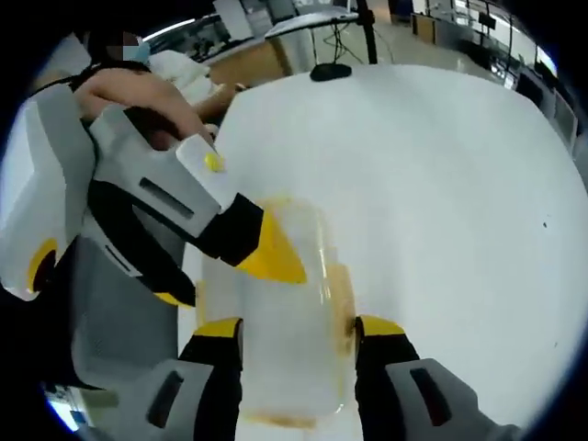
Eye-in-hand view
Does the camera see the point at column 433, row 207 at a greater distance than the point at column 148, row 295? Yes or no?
no
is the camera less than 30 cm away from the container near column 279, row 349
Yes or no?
yes
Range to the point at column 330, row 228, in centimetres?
21.7
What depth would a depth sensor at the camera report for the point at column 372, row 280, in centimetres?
18.2
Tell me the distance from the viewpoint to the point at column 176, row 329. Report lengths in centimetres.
23.6
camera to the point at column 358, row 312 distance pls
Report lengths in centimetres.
17.3
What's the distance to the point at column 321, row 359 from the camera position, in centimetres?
16.3
